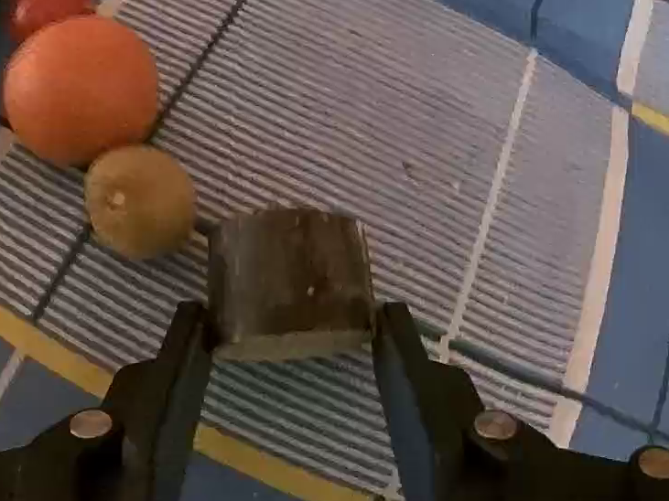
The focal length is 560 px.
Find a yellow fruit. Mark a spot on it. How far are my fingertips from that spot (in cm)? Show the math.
Where the fingertips would meet: pixel (295, 322), depth ≈ 12.9 cm
Yellow fruit: pixel (137, 191), depth ≈ 12.0 cm
Ahead = object depth - fingertip depth = 12.0 - 12.9 = -0.9 cm
Right of the fingertips ≈ -3.4 cm
Down from the fingertips ≈ -3.1 cm
Straight-line distance = √(ahead² + right² + down²) = √((-0.9)² + (-3.4)² + (-3.1)²) = 4.7 cm
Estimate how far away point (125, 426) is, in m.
0.075
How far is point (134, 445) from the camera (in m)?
0.071
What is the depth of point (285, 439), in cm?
12.0
